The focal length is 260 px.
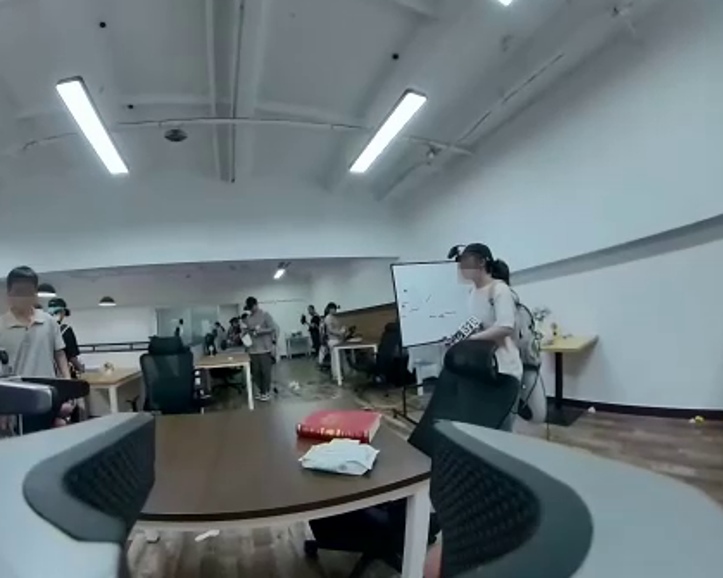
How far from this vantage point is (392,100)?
2588 millimetres

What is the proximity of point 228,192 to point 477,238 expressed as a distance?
3546 mm

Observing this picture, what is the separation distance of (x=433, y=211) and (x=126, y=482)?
171.04 inches

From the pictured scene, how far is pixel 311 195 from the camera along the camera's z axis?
13.226 ft

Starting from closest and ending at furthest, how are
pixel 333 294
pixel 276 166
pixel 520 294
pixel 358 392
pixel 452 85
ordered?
1. pixel 452 85
2. pixel 520 294
3. pixel 276 166
4. pixel 358 392
5. pixel 333 294

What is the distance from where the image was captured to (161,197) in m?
2.932

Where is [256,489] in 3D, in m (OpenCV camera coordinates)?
(-0.241, 0.519, 0.529)

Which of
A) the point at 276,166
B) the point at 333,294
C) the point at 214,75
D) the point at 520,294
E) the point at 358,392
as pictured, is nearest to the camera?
the point at 214,75

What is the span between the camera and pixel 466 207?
3490 millimetres

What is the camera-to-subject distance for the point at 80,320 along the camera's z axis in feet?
10.234

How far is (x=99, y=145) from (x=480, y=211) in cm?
425.3

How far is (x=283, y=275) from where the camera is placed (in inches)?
205.93

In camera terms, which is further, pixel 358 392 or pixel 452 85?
pixel 358 392

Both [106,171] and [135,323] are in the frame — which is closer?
[106,171]

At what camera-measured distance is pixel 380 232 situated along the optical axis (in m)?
4.481

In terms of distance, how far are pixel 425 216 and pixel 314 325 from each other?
2.880 meters

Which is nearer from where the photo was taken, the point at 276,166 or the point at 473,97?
the point at 473,97

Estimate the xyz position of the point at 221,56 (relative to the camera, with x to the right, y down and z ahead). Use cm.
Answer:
(-112.8, -218.7, 169.6)

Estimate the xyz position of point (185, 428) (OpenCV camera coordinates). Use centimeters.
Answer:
(-72.2, 61.3, 86.0)

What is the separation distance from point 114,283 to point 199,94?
13.033ft

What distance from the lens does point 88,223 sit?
235.6cm

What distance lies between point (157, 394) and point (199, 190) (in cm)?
290.5

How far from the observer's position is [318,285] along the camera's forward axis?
554.3 centimetres
